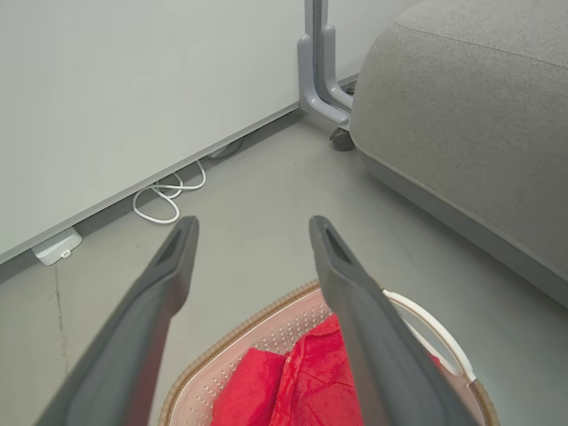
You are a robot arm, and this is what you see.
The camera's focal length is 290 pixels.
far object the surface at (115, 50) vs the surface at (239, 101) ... The surface at (239, 101).
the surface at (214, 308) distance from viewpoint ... 20.4 in.
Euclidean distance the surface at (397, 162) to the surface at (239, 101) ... 15.2 in.
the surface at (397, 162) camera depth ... 20.4 in.
